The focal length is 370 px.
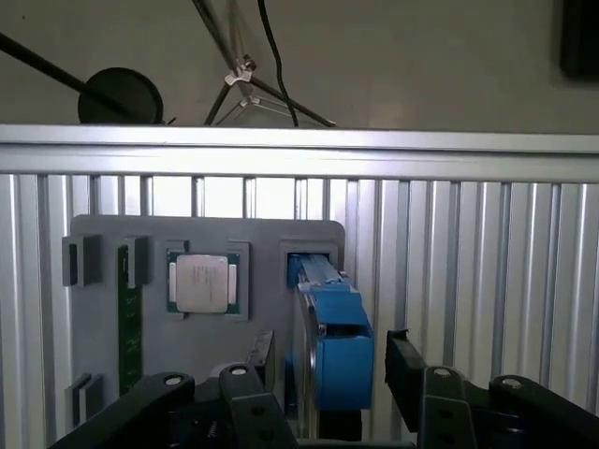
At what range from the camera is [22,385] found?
0.925 ft

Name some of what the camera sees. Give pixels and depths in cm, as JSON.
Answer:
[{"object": "hard disk", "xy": [335, 327], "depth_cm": 13.7}, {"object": "grey tray", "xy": [104, 230], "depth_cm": 27.2}, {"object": "square processor chip", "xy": [201, 283], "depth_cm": 26.5}]

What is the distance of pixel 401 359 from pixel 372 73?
1.081 m

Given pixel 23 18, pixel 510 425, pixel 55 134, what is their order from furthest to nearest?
pixel 23 18 > pixel 55 134 > pixel 510 425

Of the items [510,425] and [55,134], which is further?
[55,134]

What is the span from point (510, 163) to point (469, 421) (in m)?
0.260

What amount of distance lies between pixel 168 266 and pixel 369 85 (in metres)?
0.965

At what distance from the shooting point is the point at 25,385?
282 mm

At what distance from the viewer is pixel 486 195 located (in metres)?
0.287

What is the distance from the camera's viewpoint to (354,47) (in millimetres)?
1071

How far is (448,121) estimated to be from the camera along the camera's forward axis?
1.081 metres

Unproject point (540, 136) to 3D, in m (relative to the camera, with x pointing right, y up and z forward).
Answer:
(0.188, 0.073, 0.286)

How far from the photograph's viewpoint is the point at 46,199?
0.282m

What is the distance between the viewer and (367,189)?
285 millimetres

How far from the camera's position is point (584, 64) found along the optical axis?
1.049 metres

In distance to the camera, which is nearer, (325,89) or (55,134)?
(55,134)

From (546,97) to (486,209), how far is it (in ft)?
3.481

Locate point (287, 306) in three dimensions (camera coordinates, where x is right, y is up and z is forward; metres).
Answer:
(-0.008, -0.057, 0.275)
